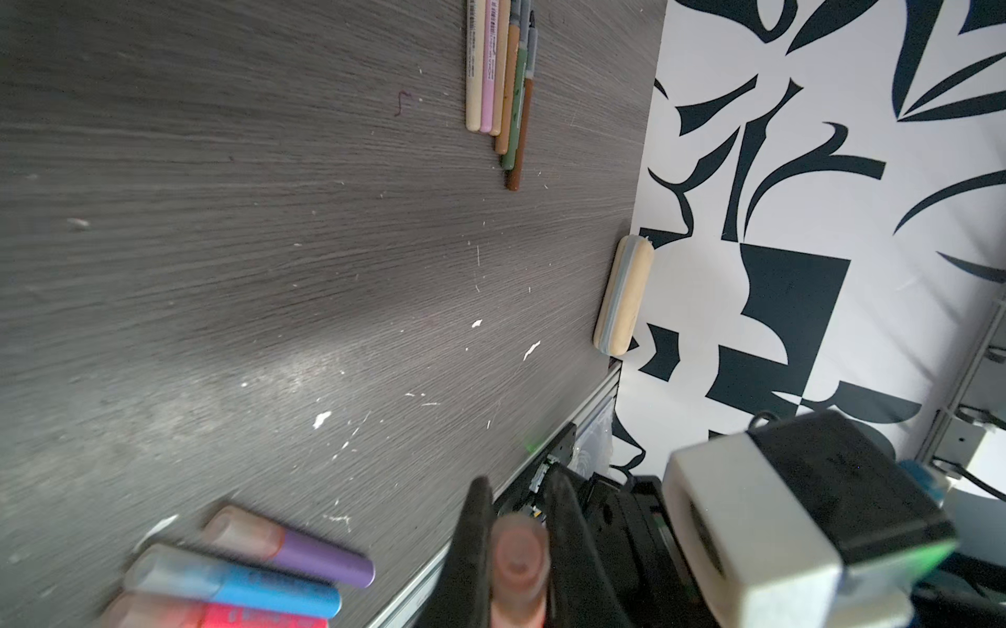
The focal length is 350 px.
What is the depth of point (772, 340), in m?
0.561
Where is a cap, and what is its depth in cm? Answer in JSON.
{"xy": [236, 530], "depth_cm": 17.4}
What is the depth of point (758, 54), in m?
0.499
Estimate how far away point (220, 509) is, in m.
0.177
